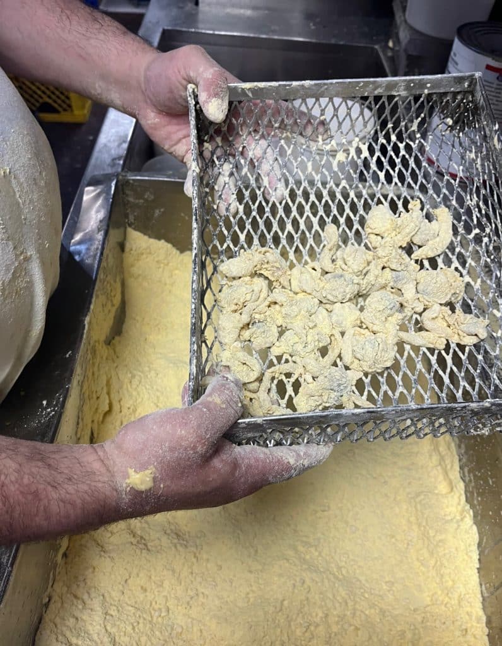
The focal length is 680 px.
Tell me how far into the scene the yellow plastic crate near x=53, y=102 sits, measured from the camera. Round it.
1.4 m

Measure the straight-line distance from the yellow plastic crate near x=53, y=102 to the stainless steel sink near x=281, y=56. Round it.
0.5 m

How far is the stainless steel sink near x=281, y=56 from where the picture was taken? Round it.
1.2 m

